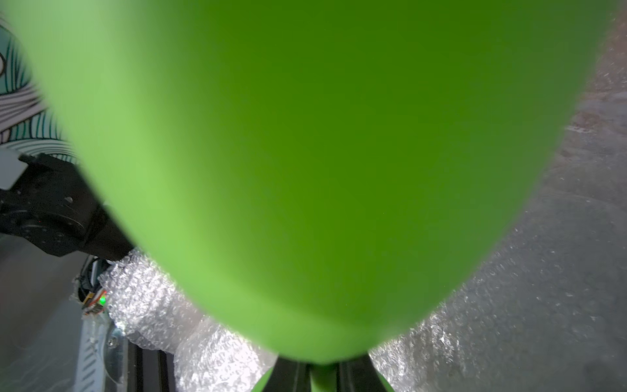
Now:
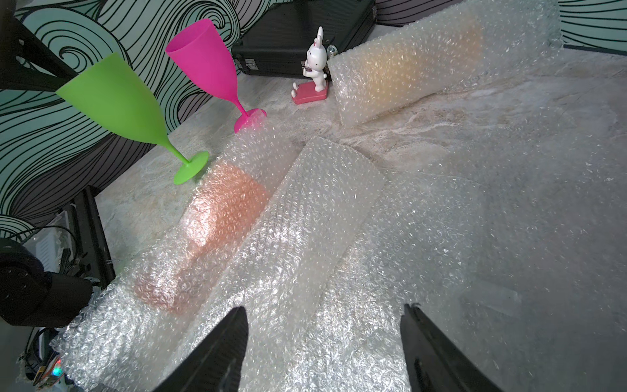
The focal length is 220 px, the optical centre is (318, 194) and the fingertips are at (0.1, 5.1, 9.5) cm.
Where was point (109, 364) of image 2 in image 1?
[147, 314]
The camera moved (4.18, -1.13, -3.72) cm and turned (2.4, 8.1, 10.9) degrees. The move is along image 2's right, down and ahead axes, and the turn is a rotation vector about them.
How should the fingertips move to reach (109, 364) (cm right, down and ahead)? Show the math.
Match in image 1: (147, 314)
Lens distortion: small, but non-square pixels can throw off triangulation
Estimated depth ≈ 21.7 cm
Right of the camera ≈ -20.7 cm
Down from the camera ≈ 15.7 cm
From the fingertips = (right, down, depth) - fingertips = (-20.7, 15.7, 21.7) - (0.1, 5.1, 9.5) = (-20.8, 10.6, 12.2) cm
Between the fingers? no
